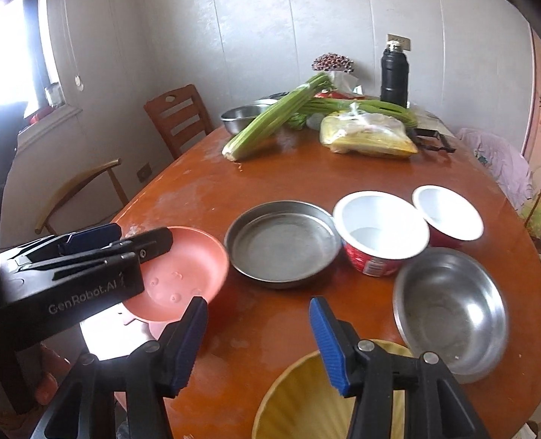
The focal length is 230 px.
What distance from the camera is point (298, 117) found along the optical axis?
60.7 cm

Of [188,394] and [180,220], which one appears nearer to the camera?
[188,394]

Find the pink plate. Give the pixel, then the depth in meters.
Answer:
(188, 276), 0.258 meters

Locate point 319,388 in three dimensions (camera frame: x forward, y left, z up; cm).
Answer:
(14.7, -4.1, -13.4)

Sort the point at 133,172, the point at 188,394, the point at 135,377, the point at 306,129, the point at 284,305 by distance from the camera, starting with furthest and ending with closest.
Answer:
the point at 133,172 > the point at 306,129 > the point at 284,305 > the point at 188,394 > the point at 135,377

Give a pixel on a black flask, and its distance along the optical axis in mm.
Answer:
(395, 76), 582 mm

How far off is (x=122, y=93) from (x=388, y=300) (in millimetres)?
1415

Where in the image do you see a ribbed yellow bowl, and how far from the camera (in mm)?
(301, 411), 135 mm

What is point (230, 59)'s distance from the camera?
3.430 feet

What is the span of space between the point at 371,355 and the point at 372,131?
19.01 inches

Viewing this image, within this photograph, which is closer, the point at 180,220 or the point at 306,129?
the point at 180,220

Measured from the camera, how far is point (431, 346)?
160mm

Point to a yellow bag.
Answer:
(368,136)

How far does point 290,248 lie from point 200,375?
0.177m

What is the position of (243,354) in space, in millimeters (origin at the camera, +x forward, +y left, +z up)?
(185, 24, -124)

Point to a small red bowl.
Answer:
(447,212)

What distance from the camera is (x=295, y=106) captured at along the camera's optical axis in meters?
0.529

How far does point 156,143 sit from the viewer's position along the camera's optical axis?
4.168 feet

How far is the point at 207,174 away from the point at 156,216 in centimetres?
14.3

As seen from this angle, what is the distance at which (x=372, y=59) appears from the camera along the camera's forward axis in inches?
34.32

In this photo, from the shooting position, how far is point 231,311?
22.2 centimetres

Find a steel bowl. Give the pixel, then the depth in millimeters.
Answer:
(451, 309), 183 millimeters

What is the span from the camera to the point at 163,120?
0.992 m
